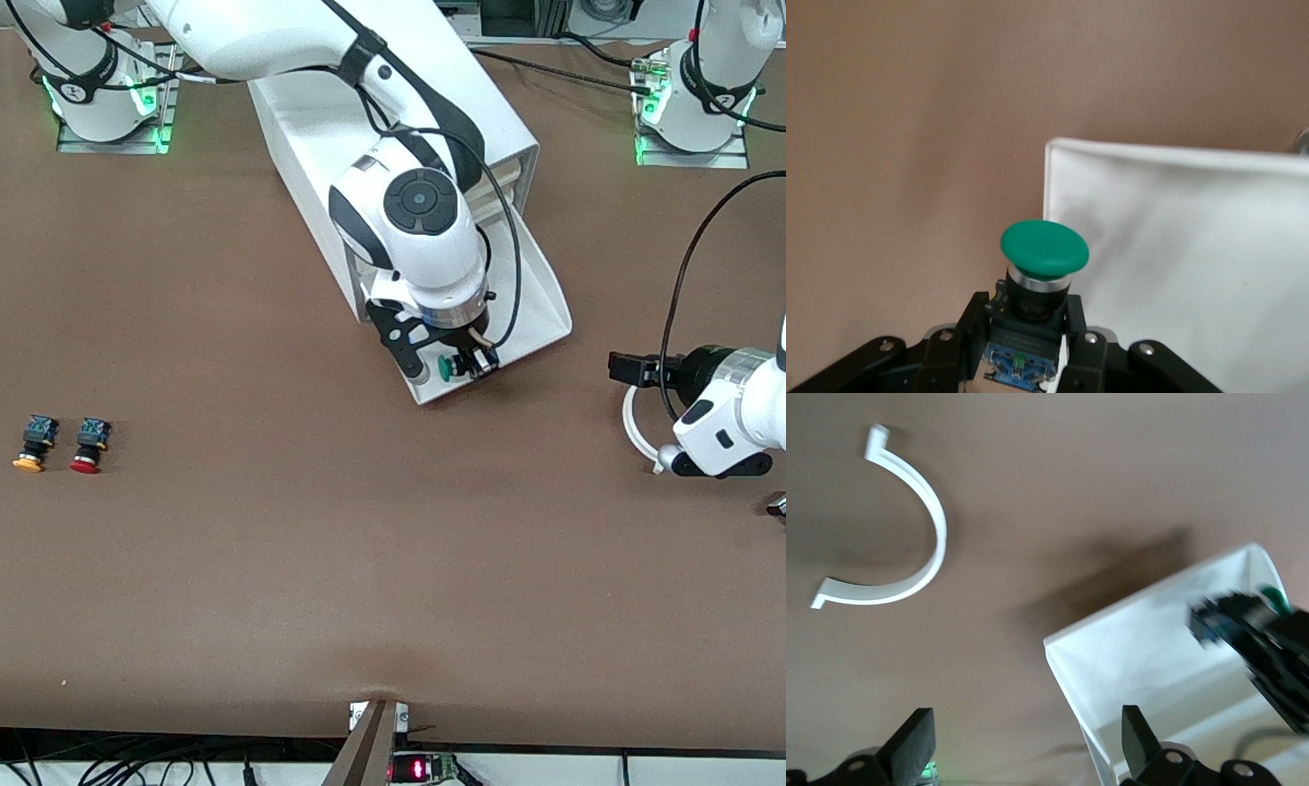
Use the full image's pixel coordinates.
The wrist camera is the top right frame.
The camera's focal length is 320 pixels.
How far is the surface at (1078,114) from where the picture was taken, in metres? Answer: approximately 0.265 m
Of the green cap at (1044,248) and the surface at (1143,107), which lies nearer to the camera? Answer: the green cap at (1044,248)
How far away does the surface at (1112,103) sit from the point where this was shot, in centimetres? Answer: approximately 25.8 cm
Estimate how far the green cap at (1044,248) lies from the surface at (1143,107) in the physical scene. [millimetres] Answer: approximately 169 mm
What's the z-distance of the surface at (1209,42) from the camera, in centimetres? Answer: approximately 23.4 cm
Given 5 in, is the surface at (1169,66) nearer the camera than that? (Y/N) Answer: N
